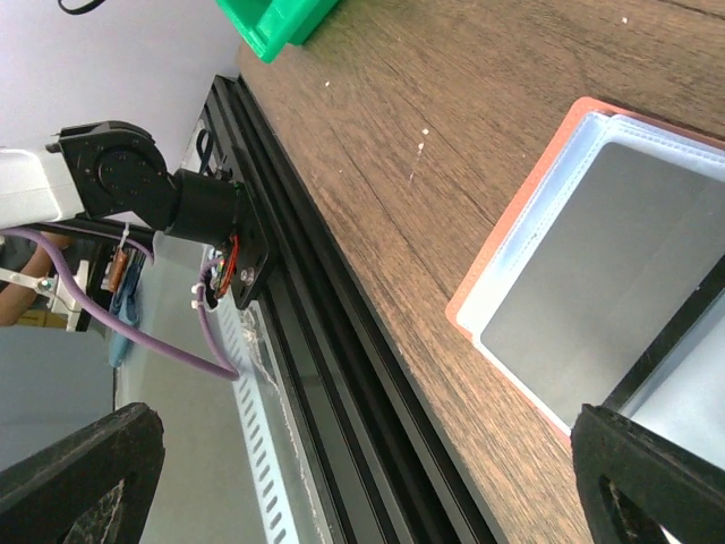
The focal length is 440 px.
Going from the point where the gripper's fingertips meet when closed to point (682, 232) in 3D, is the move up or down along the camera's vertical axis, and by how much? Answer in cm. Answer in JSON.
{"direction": "up", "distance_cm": 4.6}

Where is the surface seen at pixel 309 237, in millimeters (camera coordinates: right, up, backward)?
(-38, 26, -334)

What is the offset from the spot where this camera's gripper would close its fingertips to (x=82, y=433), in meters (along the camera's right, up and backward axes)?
(-0.051, 0.006, 0.018)

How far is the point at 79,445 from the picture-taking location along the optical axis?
74mm

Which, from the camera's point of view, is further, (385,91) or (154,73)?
(154,73)

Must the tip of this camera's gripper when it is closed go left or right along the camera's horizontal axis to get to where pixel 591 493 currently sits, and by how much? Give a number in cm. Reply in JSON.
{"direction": "right", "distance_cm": 4.4}

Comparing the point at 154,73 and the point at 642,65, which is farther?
the point at 154,73

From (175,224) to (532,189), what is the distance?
308 mm

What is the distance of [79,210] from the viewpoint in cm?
33.7

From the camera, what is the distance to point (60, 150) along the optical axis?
0.322 metres

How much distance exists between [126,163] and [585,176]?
0.320 meters

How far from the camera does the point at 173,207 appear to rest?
371mm

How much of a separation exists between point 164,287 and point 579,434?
625 mm

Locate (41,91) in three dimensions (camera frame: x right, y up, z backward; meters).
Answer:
(-0.411, 0.233, -0.563)

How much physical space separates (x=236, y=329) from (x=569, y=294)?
1.008 ft

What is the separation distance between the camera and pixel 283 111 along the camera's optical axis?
407 mm

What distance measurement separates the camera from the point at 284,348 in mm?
327

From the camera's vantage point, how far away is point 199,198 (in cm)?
38.3

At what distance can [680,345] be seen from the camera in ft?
0.403

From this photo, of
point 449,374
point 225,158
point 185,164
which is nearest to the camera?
point 449,374

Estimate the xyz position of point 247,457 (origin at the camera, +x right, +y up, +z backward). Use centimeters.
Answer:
(-8.6, -14.2, -33.6)

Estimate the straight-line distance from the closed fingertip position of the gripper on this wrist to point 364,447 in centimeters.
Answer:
15.2

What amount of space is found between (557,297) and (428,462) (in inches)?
4.29

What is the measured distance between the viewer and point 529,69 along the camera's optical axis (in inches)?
7.67

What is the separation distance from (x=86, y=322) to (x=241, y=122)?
1064 millimetres

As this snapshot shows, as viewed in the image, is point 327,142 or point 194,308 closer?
point 327,142

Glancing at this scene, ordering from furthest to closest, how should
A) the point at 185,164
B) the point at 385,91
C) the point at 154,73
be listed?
the point at 185,164 → the point at 154,73 → the point at 385,91
